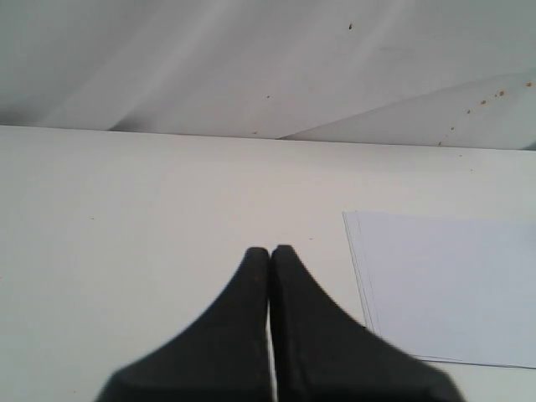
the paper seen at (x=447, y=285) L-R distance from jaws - Right: 7 in.
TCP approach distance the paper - 10 in.
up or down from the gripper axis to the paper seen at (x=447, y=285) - Down.
